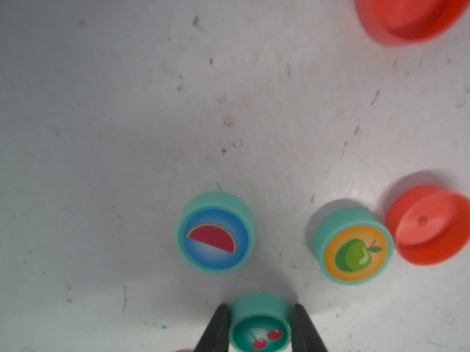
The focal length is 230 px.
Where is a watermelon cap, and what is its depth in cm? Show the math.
Position in the image: (216, 236)
Opposite edges: (214, 273), (217, 192)
Size in pixels = √((217 - 214)² + (273 - 192)²) = 81 px
Actual size ≈ 2.7 cm
Depth = focal length · actual size / size in pixels = 230 · 2.7 / 81 = 7.7 cm
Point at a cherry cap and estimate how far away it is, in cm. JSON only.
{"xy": [261, 336], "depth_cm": 8.9}
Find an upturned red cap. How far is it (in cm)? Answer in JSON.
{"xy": [432, 225], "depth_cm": 8.0}
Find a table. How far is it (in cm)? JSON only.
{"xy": [86, 167], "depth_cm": 7.2}
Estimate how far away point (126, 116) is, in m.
0.067
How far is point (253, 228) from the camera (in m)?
0.078
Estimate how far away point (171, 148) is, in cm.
7.0
